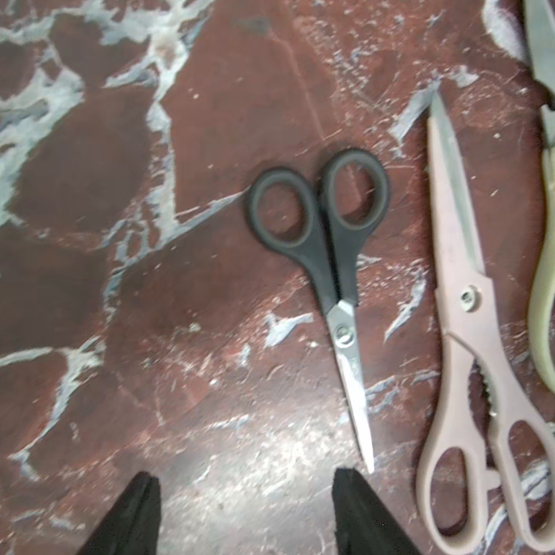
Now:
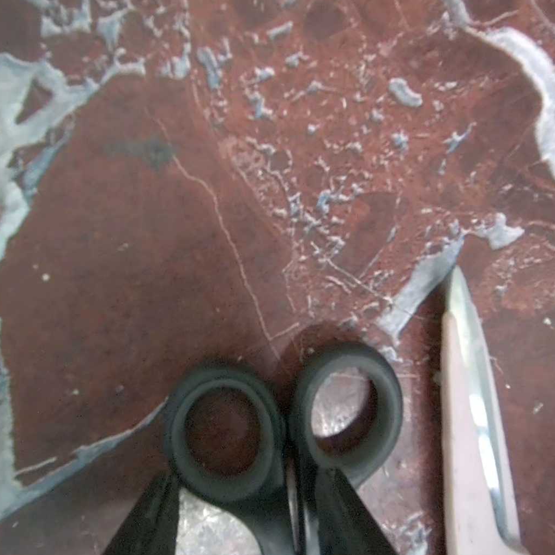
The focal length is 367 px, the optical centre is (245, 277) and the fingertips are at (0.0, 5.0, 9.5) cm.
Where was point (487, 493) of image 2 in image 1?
[460, 230]
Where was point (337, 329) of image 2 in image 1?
[364, 134]
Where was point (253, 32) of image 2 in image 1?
out of view
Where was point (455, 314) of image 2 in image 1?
[435, 119]
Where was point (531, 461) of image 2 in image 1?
[492, 229]
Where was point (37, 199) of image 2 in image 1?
[192, 51]
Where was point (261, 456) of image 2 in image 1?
[305, 222]
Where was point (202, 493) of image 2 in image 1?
[270, 246]
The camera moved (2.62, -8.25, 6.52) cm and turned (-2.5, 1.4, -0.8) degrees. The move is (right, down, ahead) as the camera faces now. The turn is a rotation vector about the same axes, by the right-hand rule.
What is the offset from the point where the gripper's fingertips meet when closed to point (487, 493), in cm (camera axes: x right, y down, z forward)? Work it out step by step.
Match in image 1: (460, 230)
Lens distortion: small
With the camera's turn undone = (460, 230) rotated by (2.5, -1.4, 0.8) degrees = (450, 217)
Shift in y = 217 - 493 = -276 px
Pixels from centre = 217 - 277 = -60 px
Depth = (focal length * move down - pixels from centre * move ahead) / shift = (367 * (-8.25) - (-60) * 6.52) / (-276) = (-3027.75 - (-391.2)) / (-276) = -2636.55 / (-276) = 9.6 cm
Right of the camera ≈ 6.3 cm
Down from the camera ≈ 5.3 cm
Offset = (right, down, depth) - fingertips = (6.3, 5.3, 9.6) - (0.0, 5.0, 9.5) = (6.3, 0.3, 0.1) cm
Is that point where the fingertips would close? no
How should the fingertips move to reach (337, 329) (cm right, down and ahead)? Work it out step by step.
Match in image 1: (364, 134)
Lens distortion: small, but non-square pixels can throw off triangulation
Depth ≈ 10.3 cm
Right of the camera = (x - centre x) * depth / focal length = (337 - 245) * 10.3 / 367 = 2.6 cm
Down from the camera = (y - centre y) * depth / focal length = (329 - 277) * 10.3 / 367 = 1.5 cm
Offset = (right, down, depth) - fingertips = (2.6, 1.5, 10.3) - (0.0, 5.0, 9.5) = (2.6, -3.5, 0.8) cm
Is that point where the fingertips would close? no
